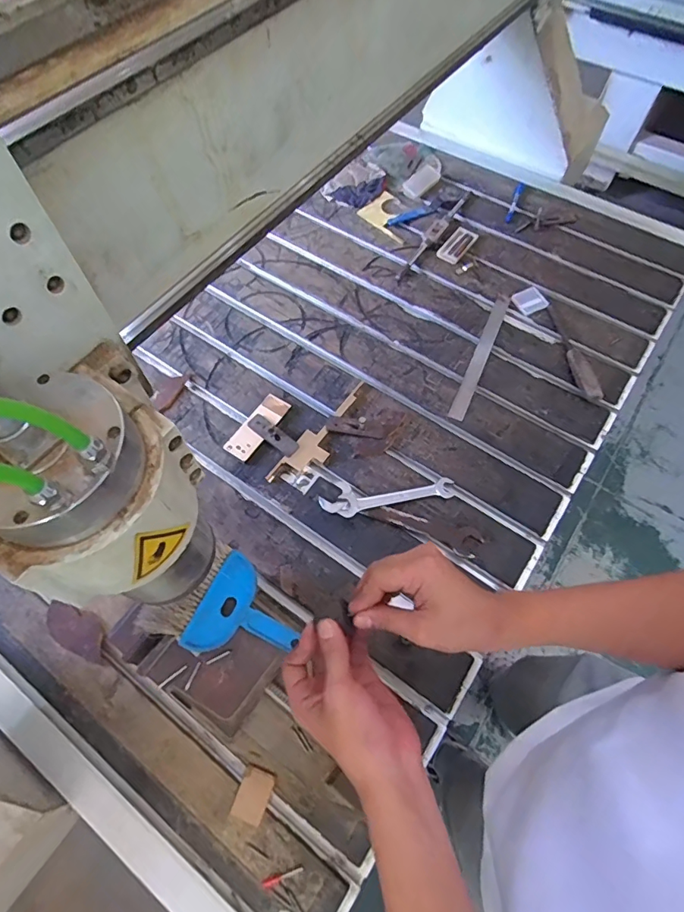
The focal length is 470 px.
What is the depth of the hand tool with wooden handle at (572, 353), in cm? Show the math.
Edges: (548, 306), (598, 402)
Real size: about 20.3 cm
Size in the image = sqrt((598 - 548)^2 + (402 - 306)^2) = 108 px
Depth = focal length * real size / size in the image = 470 * 20.3 / 108 = 88.3 cm
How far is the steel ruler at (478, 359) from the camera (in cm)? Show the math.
Edges: (506, 296), (454, 420)
Real size: about 25.5 cm
Size in the image = sqrt((506 - 454)^2 + (420 - 296)^2) = 134 px
Depth = focal length * real size / size in the image = 470 * 25.5 / 134 = 89.4 cm
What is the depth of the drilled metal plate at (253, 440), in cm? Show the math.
Edges: (281, 399), (233, 456)
Real size: about 12.9 cm
Size in the image = sqrt((281 - 233)^2 + (456 - 399)^2) = 75 px
Depth = focal length * real size / size in the image = 470 * 12.9 / 75 = 80.8 cm
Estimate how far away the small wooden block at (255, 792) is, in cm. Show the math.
Edges: (264, 769), (242, 822)
Real size: about 7.1 cm
Size in the image = sqrt((264 - 242)^2 + (822 - 769)^2) = 57 px
Depth = focal length * real size / size in the image = 470 * 7.1 / 57 = 58.5 cm
